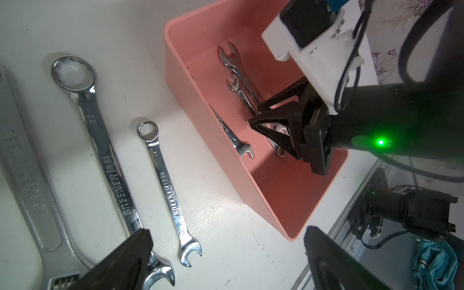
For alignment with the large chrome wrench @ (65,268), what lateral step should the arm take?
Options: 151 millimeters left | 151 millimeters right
151 millimeters left
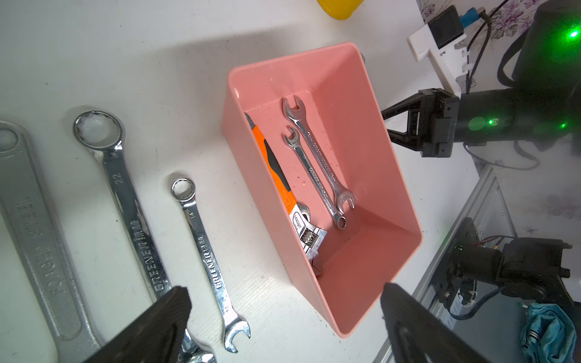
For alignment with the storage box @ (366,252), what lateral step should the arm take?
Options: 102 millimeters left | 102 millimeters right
102 millimeters right
